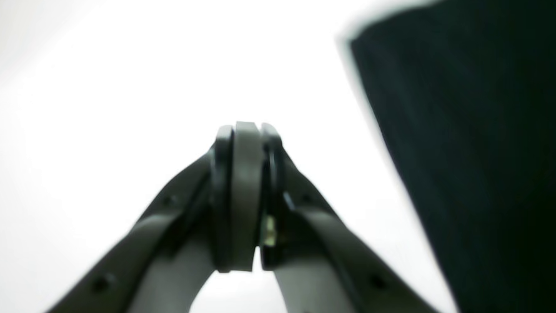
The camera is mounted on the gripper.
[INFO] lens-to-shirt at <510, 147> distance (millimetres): 197
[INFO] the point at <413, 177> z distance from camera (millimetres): 209
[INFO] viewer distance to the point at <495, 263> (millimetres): 182
